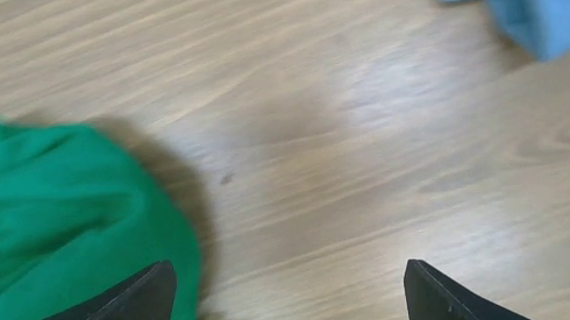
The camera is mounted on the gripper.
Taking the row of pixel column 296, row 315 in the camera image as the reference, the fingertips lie above it.
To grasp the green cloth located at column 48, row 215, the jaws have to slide left.
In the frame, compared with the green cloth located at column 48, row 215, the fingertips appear lower.
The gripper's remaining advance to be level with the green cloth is 60 mm.
